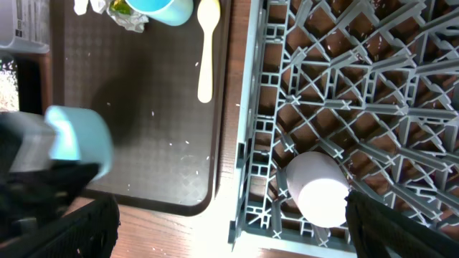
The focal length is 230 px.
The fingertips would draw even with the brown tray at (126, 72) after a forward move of 31.1 centimeters.
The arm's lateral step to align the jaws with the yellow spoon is 3.7 centimeters left.
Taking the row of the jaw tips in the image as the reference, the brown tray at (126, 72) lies above it.
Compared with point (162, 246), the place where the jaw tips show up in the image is higher.
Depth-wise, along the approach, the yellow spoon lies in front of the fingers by 27.6 centimeters.
